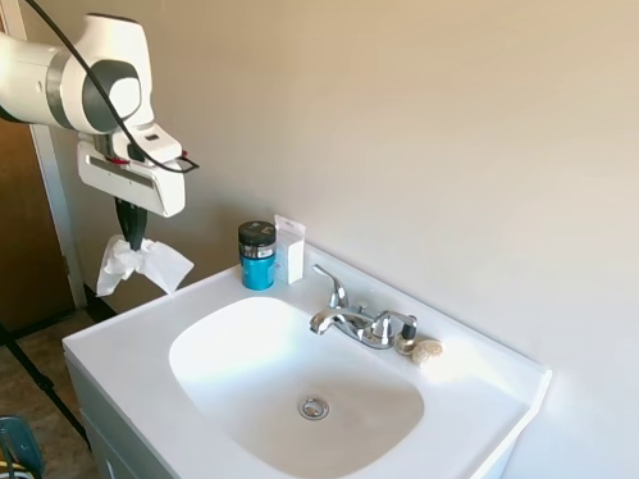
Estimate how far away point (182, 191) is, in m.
0.756
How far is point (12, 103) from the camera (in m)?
0.608
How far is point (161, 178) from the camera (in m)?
0.717
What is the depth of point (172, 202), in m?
0.745
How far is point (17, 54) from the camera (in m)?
0.595
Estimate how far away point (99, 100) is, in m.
0.594
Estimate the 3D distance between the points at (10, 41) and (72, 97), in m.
0.106
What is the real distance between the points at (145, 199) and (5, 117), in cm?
20.3
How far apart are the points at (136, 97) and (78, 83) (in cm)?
8.3
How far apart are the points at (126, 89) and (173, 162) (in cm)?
13.1
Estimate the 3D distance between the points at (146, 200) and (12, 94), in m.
0.217
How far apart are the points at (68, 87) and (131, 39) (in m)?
0.122
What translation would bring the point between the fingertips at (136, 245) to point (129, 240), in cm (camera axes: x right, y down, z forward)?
-0.6, -0.7, -1.6
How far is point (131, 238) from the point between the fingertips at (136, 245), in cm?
2.2
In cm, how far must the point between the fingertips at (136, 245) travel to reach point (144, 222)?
5.0
